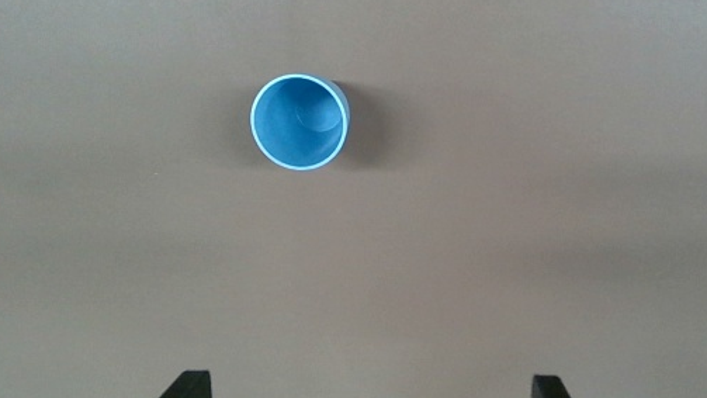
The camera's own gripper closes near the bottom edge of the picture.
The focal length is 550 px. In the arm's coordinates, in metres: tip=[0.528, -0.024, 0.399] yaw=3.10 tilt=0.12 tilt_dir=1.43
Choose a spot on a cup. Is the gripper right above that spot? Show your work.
Cup: at (301, 111)
Spot straight below the gripper: (402, 152)
Gap right in the picture ~ -0.100 m
Gap up in the picture ~ 0.044 m
Picture right, in the arm's axes = (cos(yaw), sin(yaw)) = (cos(3.10), sin(3.10)) = (-0.999, 0.042)
Picture up, in the arm's axes = (-sin(yaw), cos(yaw)) = (-0.042, -0.999)
Move = gap right * picture right + gap up * picture up = -0.100 * (-0.999, 0.042) + 0.044 * (-0.042, -0.999) = (0.098, -0.048) m
New position = tip + move = (0.528, -0.024) + (0.098, -0.048) = (0.626, -0.072) m
Distance to move = sqrt(0.098**2 + (-0.048)**2) = 0.109 m
Lined up (within 0.02 m)? 0.109 >= 0.02, so no
